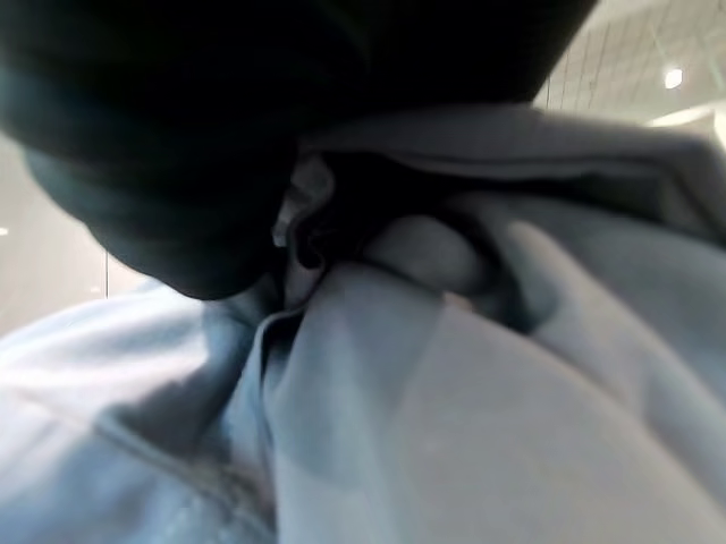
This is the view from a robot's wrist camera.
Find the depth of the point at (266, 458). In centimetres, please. about 9.6 centimetres
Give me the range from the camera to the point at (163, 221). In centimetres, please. about 7.7 centimetres
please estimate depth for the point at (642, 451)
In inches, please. about 2.5 inches
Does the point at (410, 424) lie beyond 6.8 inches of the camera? no
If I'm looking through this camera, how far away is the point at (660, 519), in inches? about 2.4 inches
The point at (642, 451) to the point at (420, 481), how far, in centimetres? about 3.9 centimetres
